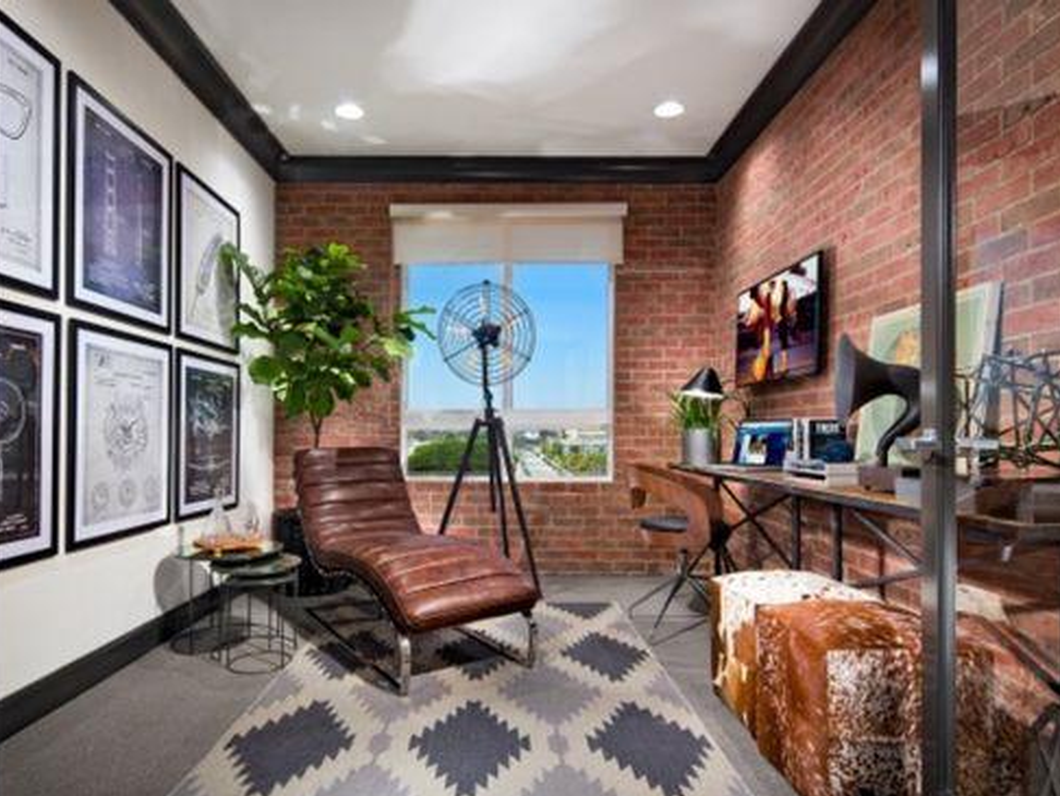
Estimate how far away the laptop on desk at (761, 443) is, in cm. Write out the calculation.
Edges: (734, 442), (792, 442)
True size ≈ 28.6 cm
Size in the image = 792 − 734 = 58 px
Focal length ≈ 640 px
Distance from the camera = focal length × true size ÷ size in the image = 640 × 28.6 ÷ 58 = 315.6 cm
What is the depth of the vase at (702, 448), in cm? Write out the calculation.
Edges: (699, 426), (699, 466)
True size ≈ 22.5 cm
Size in the image = 466 − 426 = 40 px
Distance from the camera = focal length × true size ÷ size in the image = 640 × 22.5 ÷ 40 = 360.0 cm
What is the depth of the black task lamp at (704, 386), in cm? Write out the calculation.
Edges: (678, 392), (724, 392)
True size ≈ 25.0 cm
Size in the image = 724 − 678 = 46 px
Distance from the camera = focal length × true size ÷ size in the image = 640 × 25.0 ÷ 46 = 347.8 cm
